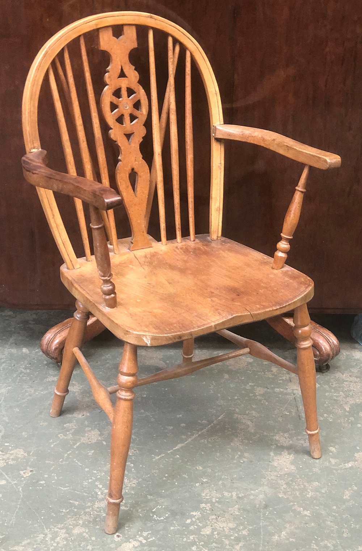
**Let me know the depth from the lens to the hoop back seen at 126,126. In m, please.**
1.877 meters

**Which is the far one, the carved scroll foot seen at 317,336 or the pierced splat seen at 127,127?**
the carved scroll foot

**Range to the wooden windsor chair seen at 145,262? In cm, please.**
186.1 centimeters

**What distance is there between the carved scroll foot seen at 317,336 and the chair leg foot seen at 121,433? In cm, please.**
75.9 centimeters

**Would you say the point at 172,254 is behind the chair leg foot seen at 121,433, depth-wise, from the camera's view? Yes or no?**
yes

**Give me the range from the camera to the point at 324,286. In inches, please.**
88.6 inches

